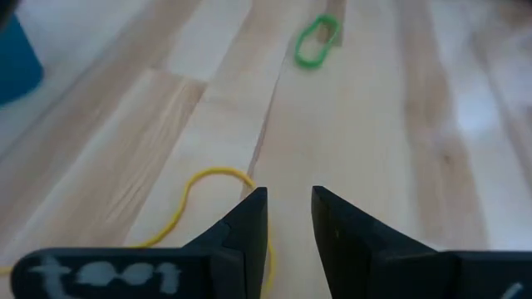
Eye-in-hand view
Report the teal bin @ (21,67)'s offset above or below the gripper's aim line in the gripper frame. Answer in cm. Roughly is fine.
up: 5
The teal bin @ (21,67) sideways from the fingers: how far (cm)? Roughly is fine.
left: 15
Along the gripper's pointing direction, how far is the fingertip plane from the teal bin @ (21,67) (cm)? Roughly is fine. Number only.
6
